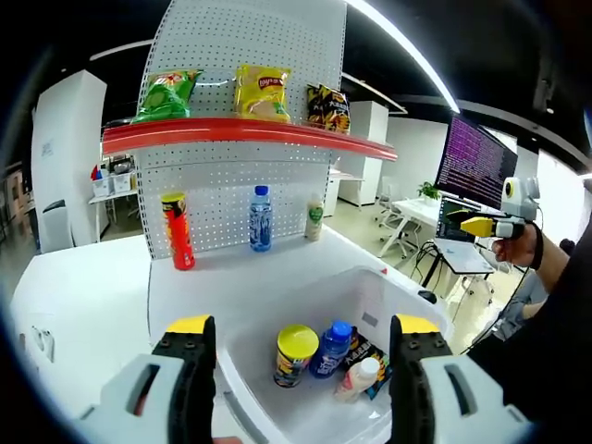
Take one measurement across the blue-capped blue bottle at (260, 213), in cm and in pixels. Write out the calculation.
Actual size ≈ 20.8 cm
Endpoints: (260, 185), (260, 251)
Size in pixels = 251 - 185 = 66 px
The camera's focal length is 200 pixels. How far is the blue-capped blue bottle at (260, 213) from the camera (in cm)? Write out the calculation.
Distance = focal length × actual size / size in pixels = 200 × 20.8 / 66 = 63.0 cm
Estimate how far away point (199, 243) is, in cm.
57.9
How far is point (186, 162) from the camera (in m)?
0.473
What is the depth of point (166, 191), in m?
0.469
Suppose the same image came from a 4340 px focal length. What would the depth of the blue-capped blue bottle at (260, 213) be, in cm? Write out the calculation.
Distance = focal length × actual size / size in pixels = 4340 × 20.8 / 66 = 1367.8 cm
